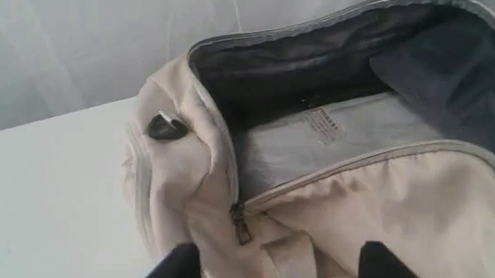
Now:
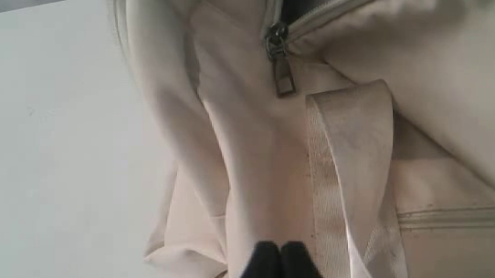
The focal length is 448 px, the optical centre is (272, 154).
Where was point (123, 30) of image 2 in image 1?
[149, 232]
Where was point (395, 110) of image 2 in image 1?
[314, 248]
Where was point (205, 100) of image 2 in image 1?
[205, 271]
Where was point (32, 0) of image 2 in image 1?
out of view
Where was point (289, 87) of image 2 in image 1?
[247, 237]
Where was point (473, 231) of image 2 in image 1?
out of view
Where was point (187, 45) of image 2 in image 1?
[186, 230]
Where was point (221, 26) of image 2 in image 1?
[203, 210]
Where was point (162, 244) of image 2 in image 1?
out of view
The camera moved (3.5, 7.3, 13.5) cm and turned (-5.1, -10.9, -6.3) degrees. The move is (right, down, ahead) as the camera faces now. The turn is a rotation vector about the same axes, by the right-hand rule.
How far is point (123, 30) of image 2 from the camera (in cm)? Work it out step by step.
Match in image 1: (149, 232)
Lens distortion: small
Corrected for the turn = (149, 232) rotated by (5.1, 10.9, 6.3) degrees = (233, 181)
Disparity in y = 181 − 30 = 151 px
Pixels from centre = 181 − 154 = 27 px
Depth = (focal length × move down − pixels from centre × move ahead) / disparity = (448 × 7.3 − 27 × 13.5) / 151 = (3270.4 − 364.5) / 151 = 2905.9 / 151 = 19.2 cm
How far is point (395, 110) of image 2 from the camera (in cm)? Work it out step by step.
Match in image 1: (314, 248)
Lens distortion: small
Corrected for the turn = (314, 248) rotated by (5.1, 10.9, 6.3) degrees = (392, 218)
Disparity in y = 218 − 110 = 108 px
Pixels from centre = 218 − 154 = 64 px
Depth = (focal length × move down − pixels from centre × move ahead) / disparity = (448 × 7.3 − 64 × 13.5) / 108 = (3270.4 − 864) / 108 = 2406.4 / 108 = 22.3 cm
